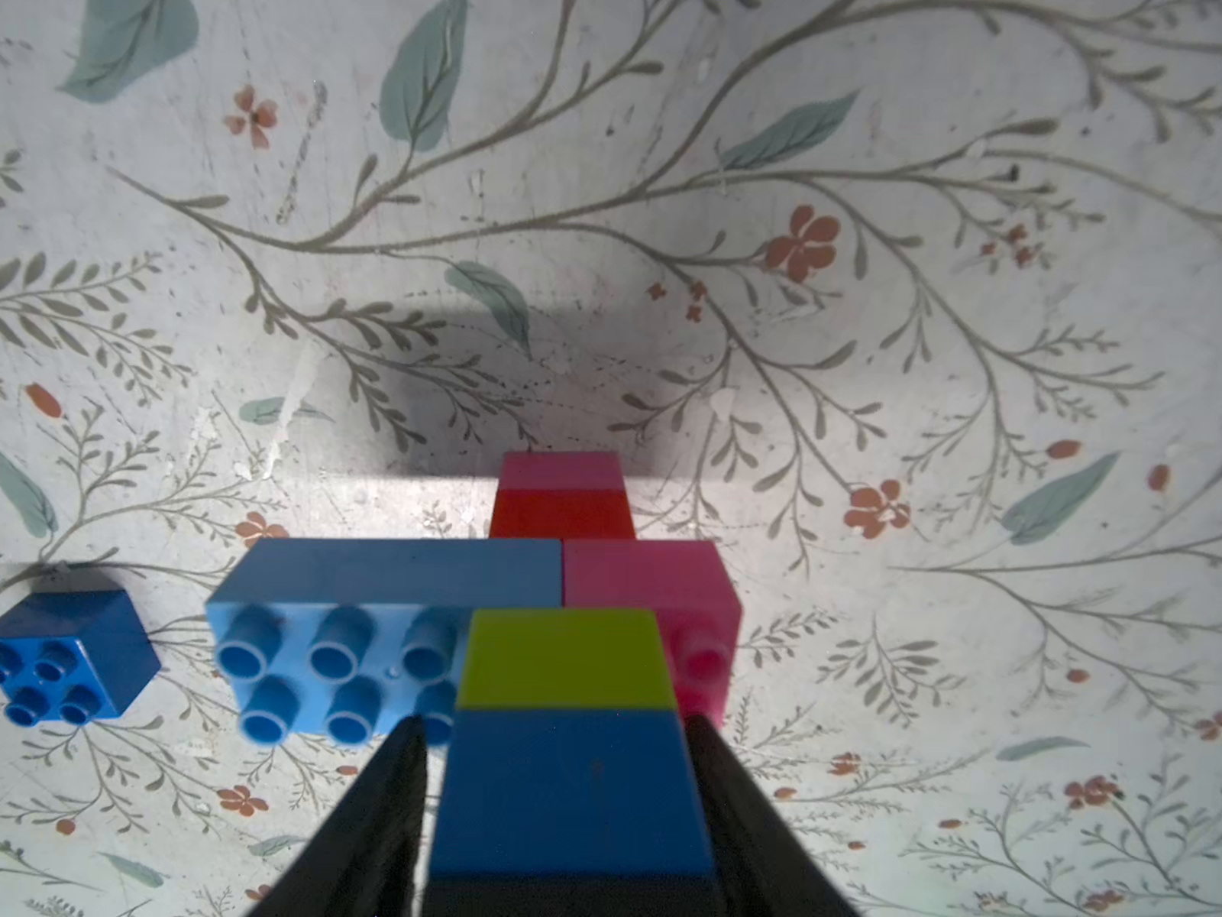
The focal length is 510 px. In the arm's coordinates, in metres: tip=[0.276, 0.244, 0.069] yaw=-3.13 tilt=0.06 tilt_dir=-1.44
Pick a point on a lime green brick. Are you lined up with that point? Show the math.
Lime green brick: pixel (547, 657)
Spot straight below the gripper: (565, 541)
Error right in the picture ≈ -0.002 m
Error up in the picture ≈ 0.025 m, ignoring height (the point only appears below the landing spot because of the viewpoint)
Picture right, in the arm's axes = (cos(yaw), sin(yaw)) = (cos(-3.13), sin(-3.13)) = (-1.000, -0.012)
Picture up, in the arm's axes = (-sin(yaw), cos(yaw)) = (0.012, -1.000)
Move = error right × picture right + error up × picture up = -0.002 × (-1.000, -0.012) + 0.025 × (0.012, -1.000) = (0.002, -0.025) m
Target = tip + move = (0.276, 0.244) + (0.002, -0.025) = (0.278, 0.219) m
Distance to move = √(0.002² + (-0.025)²) = 0.025 m
Lined up (within 0.02 m)? 0.025 ≥ 0.02, so no
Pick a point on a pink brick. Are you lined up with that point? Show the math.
Pink brick: pixel (531, 469)
Spot straight below the gripper: (565, 541)
Error right in the picture ≈ -0.009 m
Error up in the picture ≈ 0.027 m
Picture right, in the arm's axes = (cos(yaw), sin(yaw)) = (cos(-3.13), sin(-3.13)) = (-1.000, -0.012)
Picture up, in the arm's axes = (-sin(yaw), cos(yaw)) = (0.012, -1.000)
Move = error right × picture right + error up × picture up = -0.009 × (-1.000, -0.012) + 0.027 × (0.012, -1.000) = (0.009, -0.027) m
Target = tip + move = (0.276, 0.244) + (0.009, -0.027) = (0.285, 0.217) m
Distance to move = √(0.009² + (-0.027)²) = 0.028 m
Lined up (within 0.02 m)? 0.028 ≥ 0.02, so no
